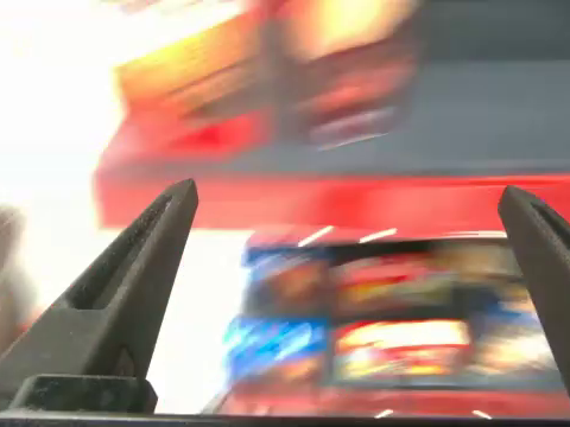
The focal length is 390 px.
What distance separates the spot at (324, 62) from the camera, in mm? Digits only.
221
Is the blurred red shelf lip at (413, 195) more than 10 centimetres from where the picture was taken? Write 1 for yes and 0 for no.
1
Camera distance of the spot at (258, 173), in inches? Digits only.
9.6
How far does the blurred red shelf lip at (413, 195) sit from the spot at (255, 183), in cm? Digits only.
9.6
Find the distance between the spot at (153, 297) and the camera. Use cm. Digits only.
9.7
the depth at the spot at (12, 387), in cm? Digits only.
6.5
